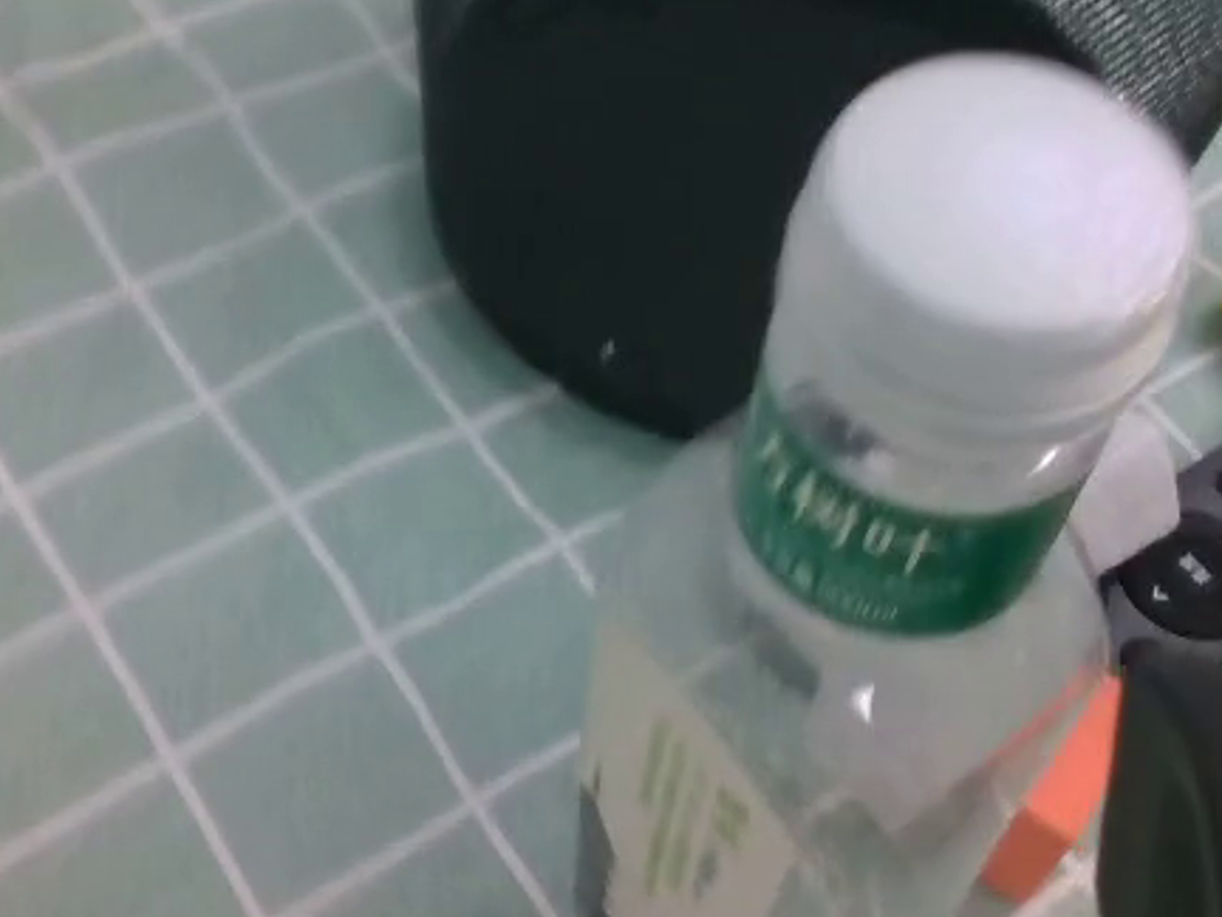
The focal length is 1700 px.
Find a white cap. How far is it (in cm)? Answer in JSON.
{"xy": [988, 239], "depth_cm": 16.0}
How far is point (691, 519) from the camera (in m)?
0.219
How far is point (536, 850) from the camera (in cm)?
33.9
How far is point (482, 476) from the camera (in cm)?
38.9
